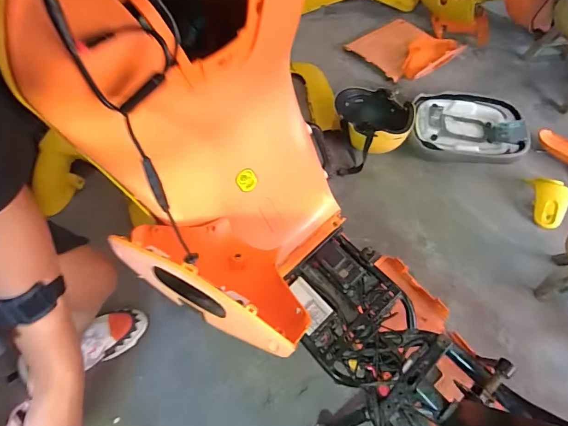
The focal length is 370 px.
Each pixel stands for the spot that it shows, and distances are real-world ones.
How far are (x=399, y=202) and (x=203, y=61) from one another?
0.944 meters

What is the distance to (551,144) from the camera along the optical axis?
3.952 feet

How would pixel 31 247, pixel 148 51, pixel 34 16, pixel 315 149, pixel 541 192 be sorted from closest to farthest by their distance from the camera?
1. pixel 34 16
2. pixel 148 51
3. pixel 31 247
4. pixel 315 149
5. pixel 541 192

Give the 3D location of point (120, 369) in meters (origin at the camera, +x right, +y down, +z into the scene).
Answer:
(-0.386, 0.365, 0.916)

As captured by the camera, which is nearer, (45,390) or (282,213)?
(45,390)

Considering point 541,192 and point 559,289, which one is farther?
point 541,192

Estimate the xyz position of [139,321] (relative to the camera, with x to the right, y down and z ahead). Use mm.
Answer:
(-348, 257, 927)

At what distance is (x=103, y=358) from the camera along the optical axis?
0.907m

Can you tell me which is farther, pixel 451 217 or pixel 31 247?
pixel 451 217

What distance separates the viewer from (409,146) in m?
1.167

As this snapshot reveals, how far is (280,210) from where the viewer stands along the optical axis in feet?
2.292

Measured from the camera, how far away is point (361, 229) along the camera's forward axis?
3.645 feet

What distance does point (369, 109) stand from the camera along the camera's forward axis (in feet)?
3.989

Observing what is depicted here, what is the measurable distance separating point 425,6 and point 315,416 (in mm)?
1612

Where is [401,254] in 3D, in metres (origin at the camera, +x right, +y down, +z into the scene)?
(0.338, 0.113, 1.066)

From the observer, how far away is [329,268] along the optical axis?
780mm

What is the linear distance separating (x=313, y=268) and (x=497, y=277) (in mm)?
579

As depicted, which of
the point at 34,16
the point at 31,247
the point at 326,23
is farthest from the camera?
the point at 326,23

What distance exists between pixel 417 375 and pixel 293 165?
437 millimetres

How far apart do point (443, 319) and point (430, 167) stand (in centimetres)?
54.4

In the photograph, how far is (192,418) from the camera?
87.5 cm

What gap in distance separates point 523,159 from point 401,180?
0.486 meters

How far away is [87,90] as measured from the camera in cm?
23.6
